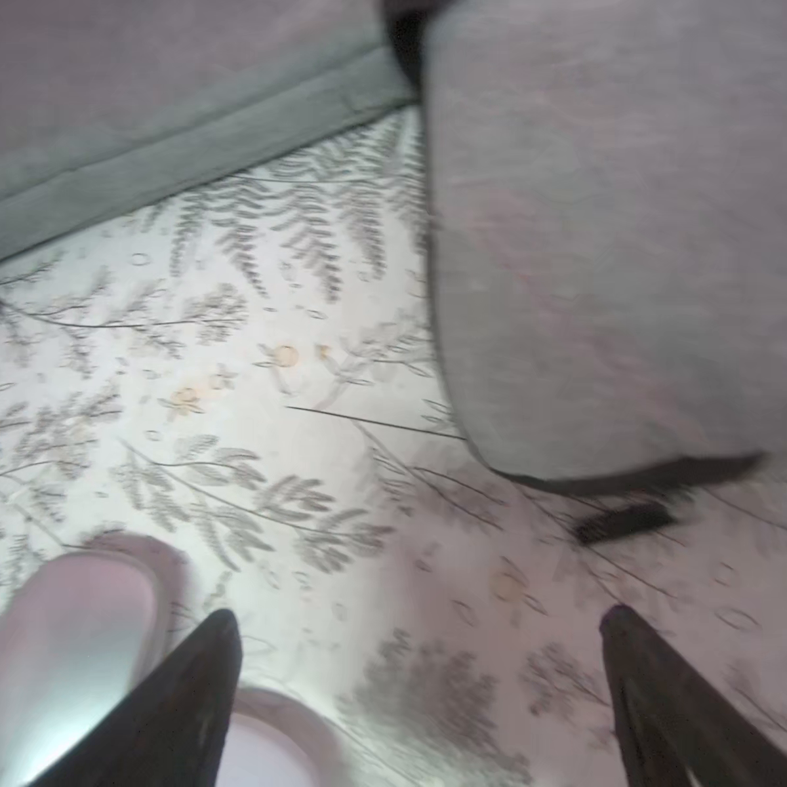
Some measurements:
1. If a laser pointer held at the silver mouse @ (61,647) put its dot on the white mouse @ (267,742), in which direction across the image was it shining, right or left?
right
2. Moving sideways, through which edge could the white mouse @ (267,742) leave the frame after the shorter trip: right or left?
left
